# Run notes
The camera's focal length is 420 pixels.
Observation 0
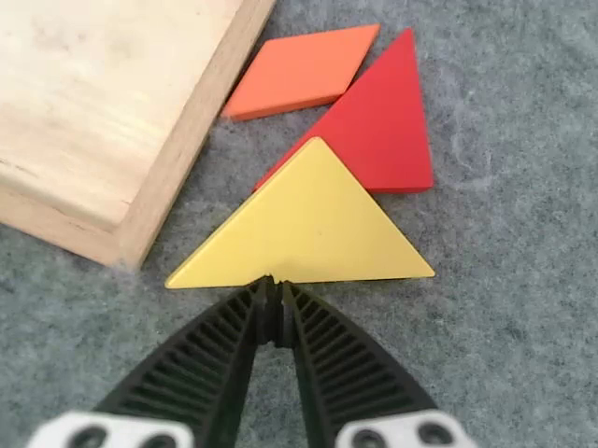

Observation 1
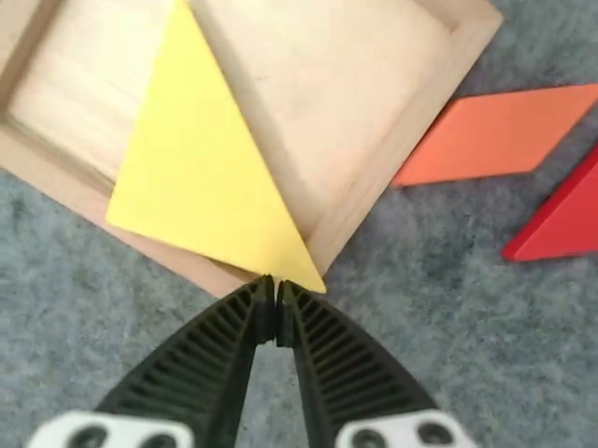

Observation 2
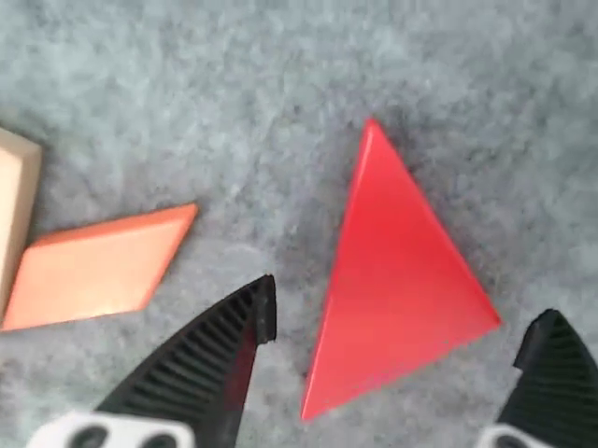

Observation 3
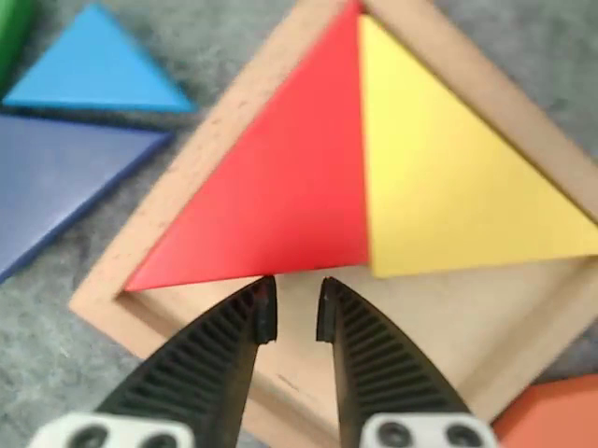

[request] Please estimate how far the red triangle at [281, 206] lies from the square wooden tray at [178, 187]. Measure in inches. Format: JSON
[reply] {"result_in": 1.1}
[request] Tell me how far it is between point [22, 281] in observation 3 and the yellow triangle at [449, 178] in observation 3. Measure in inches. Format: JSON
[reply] {"result_in": 4.9}
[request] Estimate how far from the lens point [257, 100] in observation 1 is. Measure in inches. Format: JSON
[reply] {"result_in": 5.2}
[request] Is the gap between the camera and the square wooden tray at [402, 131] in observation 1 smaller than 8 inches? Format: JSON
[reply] {"result": true}
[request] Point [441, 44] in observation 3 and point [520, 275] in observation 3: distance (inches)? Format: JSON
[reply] {"result_in": 2.7}
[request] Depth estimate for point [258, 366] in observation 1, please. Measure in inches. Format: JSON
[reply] {"result_in": 6.1}
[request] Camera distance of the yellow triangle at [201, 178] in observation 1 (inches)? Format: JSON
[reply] {"result_in": 4.9}
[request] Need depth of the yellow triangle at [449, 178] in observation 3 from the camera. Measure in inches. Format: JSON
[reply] {"result_in": 4.3}
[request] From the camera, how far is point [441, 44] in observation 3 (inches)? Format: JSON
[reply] {"result_in": 4.1}
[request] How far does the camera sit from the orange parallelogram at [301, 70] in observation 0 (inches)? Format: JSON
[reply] {"result_in": 6.2}
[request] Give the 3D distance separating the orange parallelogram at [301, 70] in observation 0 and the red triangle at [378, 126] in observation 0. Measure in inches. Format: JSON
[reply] {"result_in": 1.4}
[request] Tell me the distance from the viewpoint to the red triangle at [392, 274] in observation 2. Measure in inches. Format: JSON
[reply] {"result_in": 4.4}
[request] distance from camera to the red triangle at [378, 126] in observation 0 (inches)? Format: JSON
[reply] {"result_in": 6.3}
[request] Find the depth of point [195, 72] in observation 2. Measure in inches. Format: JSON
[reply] {"result_in": 3.9}
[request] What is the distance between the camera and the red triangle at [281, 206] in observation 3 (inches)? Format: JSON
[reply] {"result_in": 4.4}
